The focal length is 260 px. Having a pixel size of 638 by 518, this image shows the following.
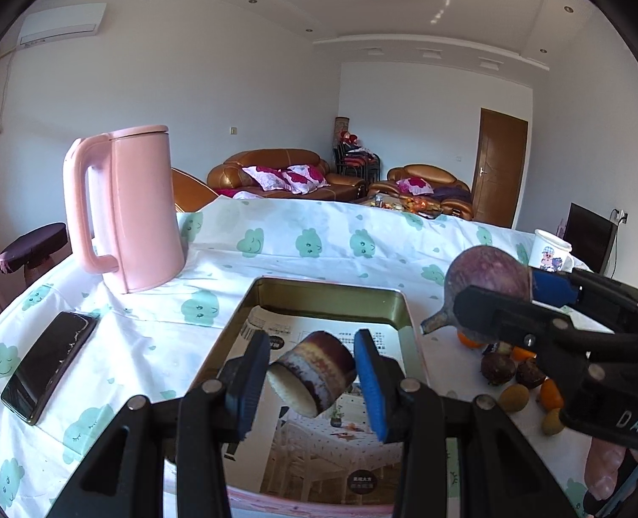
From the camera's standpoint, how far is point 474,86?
10.055 ft

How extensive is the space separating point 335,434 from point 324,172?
3.815 metres

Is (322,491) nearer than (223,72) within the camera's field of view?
Yes

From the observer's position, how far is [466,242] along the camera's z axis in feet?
1.531

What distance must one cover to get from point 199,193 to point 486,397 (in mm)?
1328

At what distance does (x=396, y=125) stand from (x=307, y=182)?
7.733 ft

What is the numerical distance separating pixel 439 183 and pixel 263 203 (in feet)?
12.606

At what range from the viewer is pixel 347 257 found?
0.420 metres

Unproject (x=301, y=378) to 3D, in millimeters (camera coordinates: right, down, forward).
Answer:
(-7, 49, 99)

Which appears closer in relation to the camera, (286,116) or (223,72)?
(223,72)

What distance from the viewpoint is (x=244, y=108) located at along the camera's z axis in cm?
262.7

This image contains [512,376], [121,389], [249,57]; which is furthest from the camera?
[249,57]

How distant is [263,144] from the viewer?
3079 millimetres

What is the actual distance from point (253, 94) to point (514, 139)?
4081mm

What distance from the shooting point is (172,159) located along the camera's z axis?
82.23 inches

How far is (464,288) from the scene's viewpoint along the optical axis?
9.6 centimetres

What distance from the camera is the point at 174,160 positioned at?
82.84 inches

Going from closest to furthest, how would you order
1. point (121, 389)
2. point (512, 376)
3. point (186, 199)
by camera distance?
point (121, 389)
point (512, 376)
point (186, 199)

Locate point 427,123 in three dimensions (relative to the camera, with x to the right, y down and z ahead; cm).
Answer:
(186.5, -233.5, 371.8)

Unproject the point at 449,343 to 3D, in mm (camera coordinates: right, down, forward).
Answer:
(141, 89, 243)

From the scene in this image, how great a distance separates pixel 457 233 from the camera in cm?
46.9

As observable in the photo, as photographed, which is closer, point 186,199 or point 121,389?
point 121,389

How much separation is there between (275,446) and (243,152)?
3050 millimetres
